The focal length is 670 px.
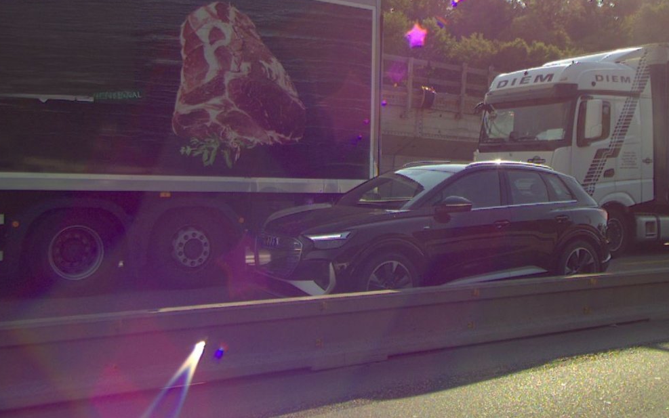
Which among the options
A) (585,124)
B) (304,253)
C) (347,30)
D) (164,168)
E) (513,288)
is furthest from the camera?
(585,124)

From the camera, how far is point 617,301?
690cm

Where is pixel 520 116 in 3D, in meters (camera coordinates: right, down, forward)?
(3.91, -1.86, 13.94)

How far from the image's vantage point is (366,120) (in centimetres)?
896

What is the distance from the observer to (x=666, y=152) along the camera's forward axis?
13340 millimetres

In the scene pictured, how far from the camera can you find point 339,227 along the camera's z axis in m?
6.50

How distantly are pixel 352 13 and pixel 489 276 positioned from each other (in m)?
4.59

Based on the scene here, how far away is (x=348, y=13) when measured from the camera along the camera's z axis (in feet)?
29.7

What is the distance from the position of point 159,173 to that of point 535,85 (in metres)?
7.61

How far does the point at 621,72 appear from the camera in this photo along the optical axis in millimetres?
12485

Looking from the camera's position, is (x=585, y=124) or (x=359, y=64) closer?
(x=359, y=64)

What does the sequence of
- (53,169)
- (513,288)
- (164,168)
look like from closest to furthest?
(513,288) < (53,169) < (164,168)

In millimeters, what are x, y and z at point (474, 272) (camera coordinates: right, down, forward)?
(1464, 631, 7056)

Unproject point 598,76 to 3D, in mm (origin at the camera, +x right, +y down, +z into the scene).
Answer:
(4890, -2363, 12281)

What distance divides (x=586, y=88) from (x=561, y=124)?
2.84 ft

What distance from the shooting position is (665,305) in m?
7.24

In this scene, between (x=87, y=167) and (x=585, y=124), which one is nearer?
(x=87, y=167)

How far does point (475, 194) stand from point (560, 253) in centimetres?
157

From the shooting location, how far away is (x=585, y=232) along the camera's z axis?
7942mm

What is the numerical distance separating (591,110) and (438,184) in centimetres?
460

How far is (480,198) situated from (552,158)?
570 cm

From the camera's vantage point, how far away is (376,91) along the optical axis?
30.5 ft
